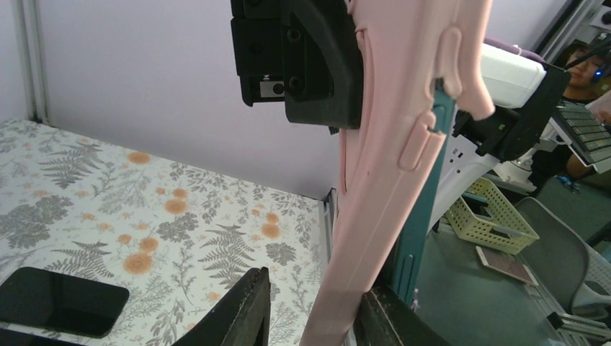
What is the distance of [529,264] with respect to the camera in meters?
0.88

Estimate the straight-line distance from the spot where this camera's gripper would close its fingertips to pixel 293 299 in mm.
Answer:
480

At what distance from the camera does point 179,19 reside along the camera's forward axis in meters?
0.62

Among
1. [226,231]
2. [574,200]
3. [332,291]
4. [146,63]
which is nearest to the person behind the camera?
[332,291]

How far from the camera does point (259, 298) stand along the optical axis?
80mm

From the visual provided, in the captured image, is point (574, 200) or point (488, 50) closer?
point (488, 50)

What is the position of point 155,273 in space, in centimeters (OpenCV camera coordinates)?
(-23.8, 16.0, 48.9)

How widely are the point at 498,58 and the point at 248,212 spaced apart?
52.3 centimetres

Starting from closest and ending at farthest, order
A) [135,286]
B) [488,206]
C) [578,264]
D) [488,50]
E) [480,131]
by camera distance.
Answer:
[488,50], [480,131], [135,286], [578,264], [488,206]

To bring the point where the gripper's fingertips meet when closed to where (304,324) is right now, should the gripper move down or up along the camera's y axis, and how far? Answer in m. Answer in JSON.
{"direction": "down", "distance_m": 0.213}

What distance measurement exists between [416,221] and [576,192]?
487.3 centimetres

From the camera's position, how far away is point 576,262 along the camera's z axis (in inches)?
33.49

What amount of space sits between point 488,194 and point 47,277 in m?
1.16

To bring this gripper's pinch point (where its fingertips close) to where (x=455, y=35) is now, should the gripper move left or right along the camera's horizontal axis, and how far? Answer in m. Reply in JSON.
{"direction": "right", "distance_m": 0.024}

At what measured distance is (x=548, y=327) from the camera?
0.69 m

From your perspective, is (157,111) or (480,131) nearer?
(480,131)

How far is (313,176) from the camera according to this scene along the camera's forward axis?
0.83 m

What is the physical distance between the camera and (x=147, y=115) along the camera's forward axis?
730 millimetres

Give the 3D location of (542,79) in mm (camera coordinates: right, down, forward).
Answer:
(261, -103, 343)

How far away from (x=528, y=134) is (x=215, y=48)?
581 mm

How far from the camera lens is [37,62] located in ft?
2.14

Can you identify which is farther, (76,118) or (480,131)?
(76,118)

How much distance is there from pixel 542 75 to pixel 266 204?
1.791 feet

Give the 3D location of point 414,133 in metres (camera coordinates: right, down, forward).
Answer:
(0.021, -0.008, 0.061)

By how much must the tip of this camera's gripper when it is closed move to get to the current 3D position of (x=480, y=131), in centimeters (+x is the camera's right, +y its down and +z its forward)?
(22.6, -8.8, 31.3)

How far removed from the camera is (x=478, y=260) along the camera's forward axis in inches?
31.82

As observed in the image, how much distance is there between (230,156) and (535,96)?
636 millimetres
